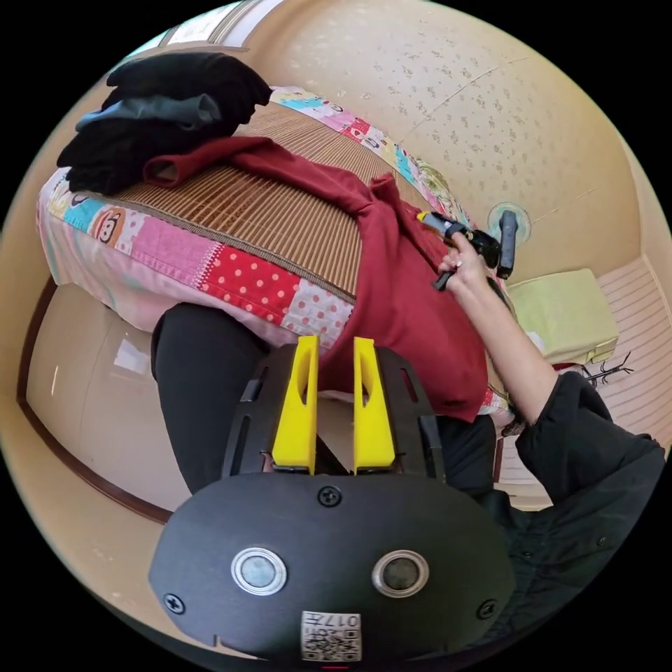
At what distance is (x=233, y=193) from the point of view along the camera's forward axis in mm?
211

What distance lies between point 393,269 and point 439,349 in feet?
0.551

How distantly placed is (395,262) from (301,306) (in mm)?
196

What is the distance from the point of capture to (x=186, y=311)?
186mm

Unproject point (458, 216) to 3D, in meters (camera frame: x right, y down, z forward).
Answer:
(0.770, -0.819, 0.977)

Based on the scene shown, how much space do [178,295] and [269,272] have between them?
0.114 m

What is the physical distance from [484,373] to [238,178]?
0.661 metres

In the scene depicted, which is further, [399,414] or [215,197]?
[215,197]

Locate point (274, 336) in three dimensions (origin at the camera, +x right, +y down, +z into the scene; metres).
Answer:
(-0.080, -0.009, 0.238)

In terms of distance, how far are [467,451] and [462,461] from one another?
35 millimetres

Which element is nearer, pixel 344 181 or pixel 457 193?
pixel 344 181

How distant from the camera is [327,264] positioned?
25.4cm

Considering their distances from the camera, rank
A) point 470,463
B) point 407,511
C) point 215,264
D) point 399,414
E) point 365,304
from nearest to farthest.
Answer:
1. point 407,511
2. point 399,414
3. point 215,264
4. point 365,304
5. point 470,463

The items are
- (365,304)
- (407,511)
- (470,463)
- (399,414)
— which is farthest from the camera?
(470,463)

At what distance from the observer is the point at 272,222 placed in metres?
0.226

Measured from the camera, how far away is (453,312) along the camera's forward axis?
40.7cm

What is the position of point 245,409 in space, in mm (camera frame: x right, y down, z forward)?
(-40, 28, 75)

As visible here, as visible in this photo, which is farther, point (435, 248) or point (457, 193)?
point (457, 193)

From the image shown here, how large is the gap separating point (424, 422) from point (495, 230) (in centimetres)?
178.8

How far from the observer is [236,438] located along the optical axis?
6.5 cm

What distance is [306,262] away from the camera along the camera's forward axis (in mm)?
232

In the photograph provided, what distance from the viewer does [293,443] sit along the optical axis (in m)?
0.066

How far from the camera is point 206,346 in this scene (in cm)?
17.7
